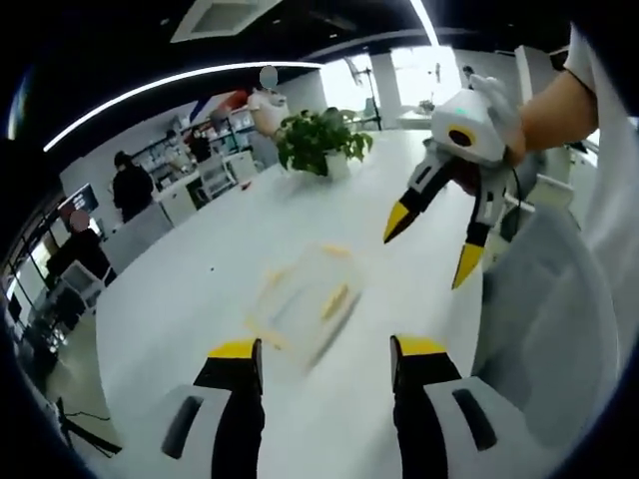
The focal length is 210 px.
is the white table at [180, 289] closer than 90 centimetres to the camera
Yes.

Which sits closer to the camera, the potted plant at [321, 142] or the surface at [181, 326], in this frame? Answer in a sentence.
Of the potted plant at [321, 142] and the surface at [181, 326], the lower depth value goes to the surface at [181, 326].

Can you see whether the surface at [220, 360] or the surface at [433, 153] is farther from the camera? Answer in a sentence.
Between the surface at [220, 360] and the surface at [433, 153], the object deeper in the scene is the surface at [433, 153].

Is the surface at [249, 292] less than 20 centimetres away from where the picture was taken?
No.

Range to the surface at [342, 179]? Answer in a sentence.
The camera sees the surface at [342, 179] at a depth of 80.6 centimetres.

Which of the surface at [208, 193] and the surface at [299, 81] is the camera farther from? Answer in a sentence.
In terms of distance to the camera, between the surface at [208, 193] and the surface at [299, 81] the larger belongs to the surface at [299, 81].

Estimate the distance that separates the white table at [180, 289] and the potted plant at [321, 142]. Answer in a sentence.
The direct distance between the white table at [180, 289] and the potted plant at [321, 142] works out to 65.5 centimetres.

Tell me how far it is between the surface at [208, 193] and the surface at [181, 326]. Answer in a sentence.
The distance from the surface at [208, 193] to the surface at [181, 326] is 277.2 centimetres.

